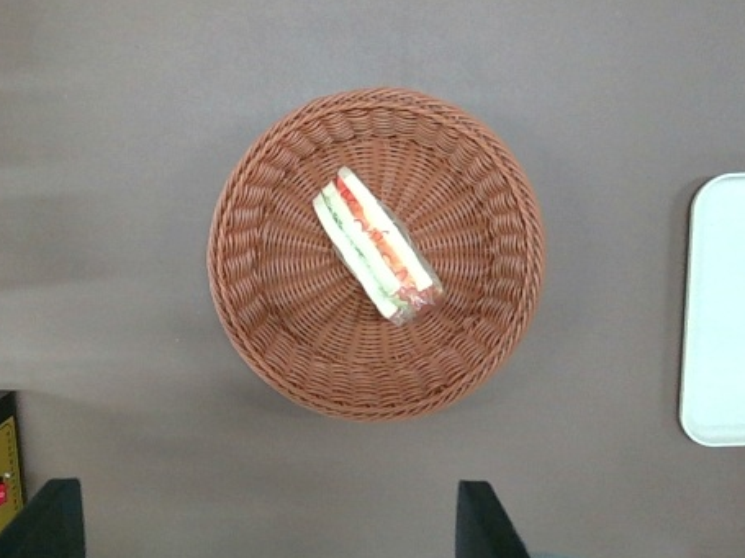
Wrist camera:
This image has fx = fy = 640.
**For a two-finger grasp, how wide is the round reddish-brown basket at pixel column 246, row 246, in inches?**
Around 11.5 inches

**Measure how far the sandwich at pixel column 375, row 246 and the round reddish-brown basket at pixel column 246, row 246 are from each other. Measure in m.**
Around 0.137 meters

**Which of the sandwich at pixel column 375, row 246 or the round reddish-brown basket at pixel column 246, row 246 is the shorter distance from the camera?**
The sandwich

